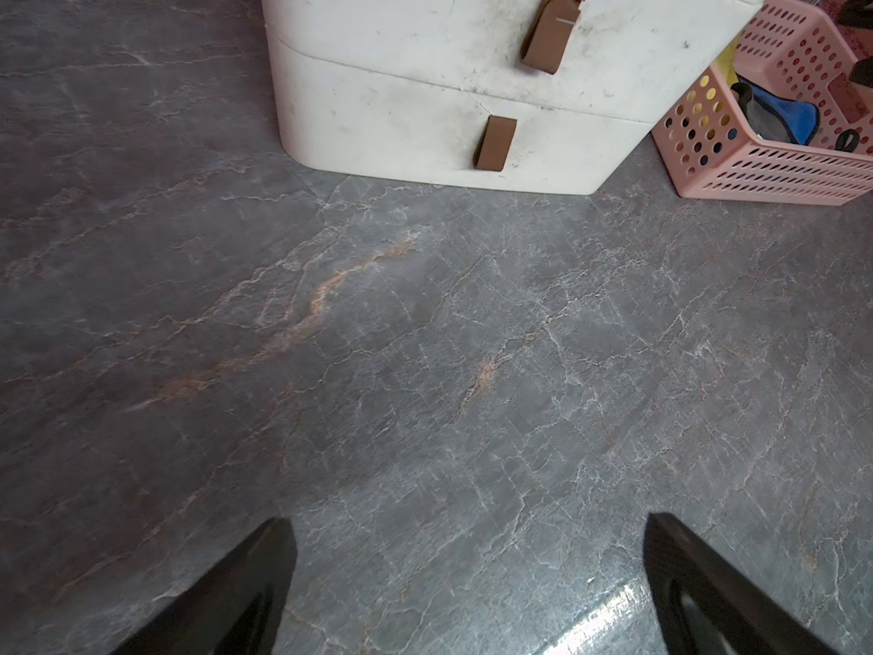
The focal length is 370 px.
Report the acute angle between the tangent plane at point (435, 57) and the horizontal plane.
89 degrees.
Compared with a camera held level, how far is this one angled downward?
64 degrees.
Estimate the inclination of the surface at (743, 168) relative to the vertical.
5 degrees.
